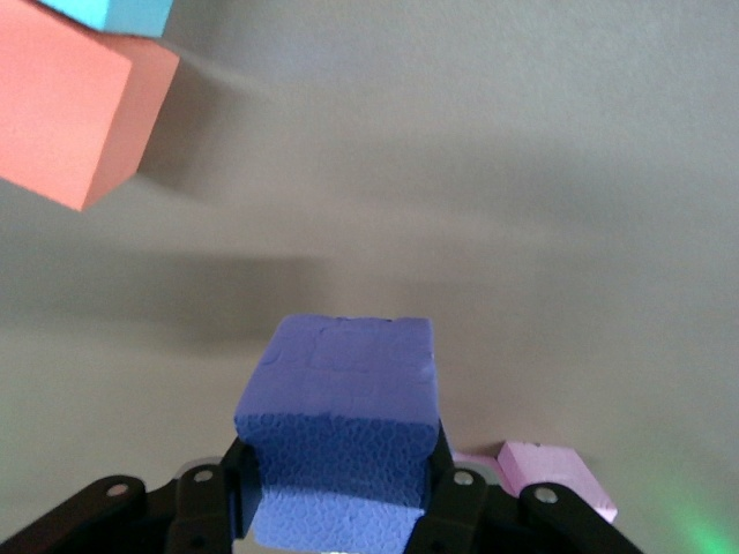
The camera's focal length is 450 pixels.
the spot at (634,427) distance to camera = 35.4 centimetres
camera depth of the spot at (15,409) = 28.3 centimetres
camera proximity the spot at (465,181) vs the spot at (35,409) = The spot at (465,181)
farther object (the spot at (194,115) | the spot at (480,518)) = The spot at (194,115)
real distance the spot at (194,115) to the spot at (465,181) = 14.2 centimetres
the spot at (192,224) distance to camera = 23.9 centimetres
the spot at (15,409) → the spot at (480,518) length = 31.3 centimetres
